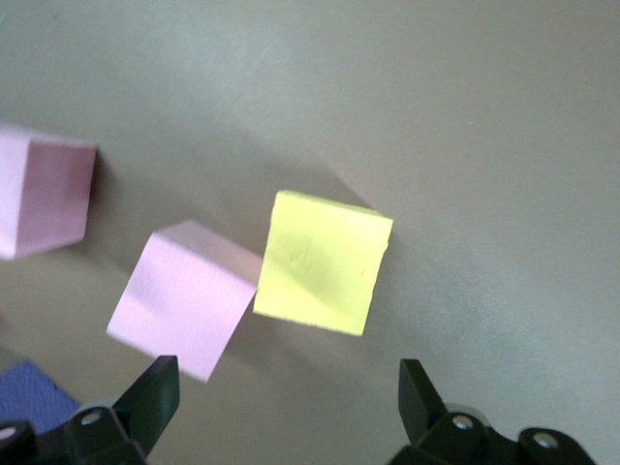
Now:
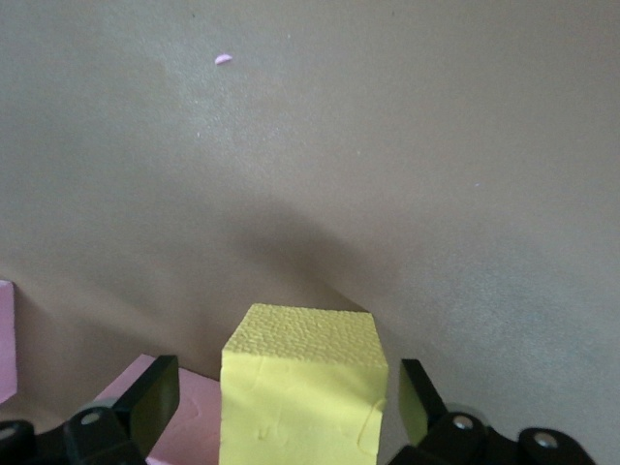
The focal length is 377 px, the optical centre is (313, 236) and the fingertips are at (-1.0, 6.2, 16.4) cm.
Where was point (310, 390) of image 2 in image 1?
[335, 229]
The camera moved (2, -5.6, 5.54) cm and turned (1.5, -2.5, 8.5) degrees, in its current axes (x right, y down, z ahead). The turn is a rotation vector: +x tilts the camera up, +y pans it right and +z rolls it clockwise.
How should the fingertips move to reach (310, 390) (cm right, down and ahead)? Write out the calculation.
In image 1: (335, 229)
Lens distortion: small
Without the rotation = (335, 229) rotated by (-1.5, 2.5, -8.5) degrees = (351, 234)
Disparity in y = 234 - 390 = -156 px
Pixels from centre = 234 - 236 = -2 px
Depth = (focal length · move down - pixels from centre · move ahead) / disparity = (377 · (-5.6) - (-2) · 5.54) / (-156) = (-2111.2 - (-11.08)) / (-156) = -2100.12 / (-156) = 13.5 cm
Right of the camera = (x - centre x) · depth / focal length = (310 - 313) · 13.5 / 377 = -0.1 cm
Down from the camera = (y - centre y) · depth / focal length = (390 - 236) · 13.5 / 377 = 5.5 cm
From the fingertips = (right, down, depth) - fingertips = (-0.1, 5.5, 13.5) - (-1.0, 6.2, 16.4) = (0.9, -0.7, -2.9) cm
If I closed now, would that point be between the fingertips? maybe
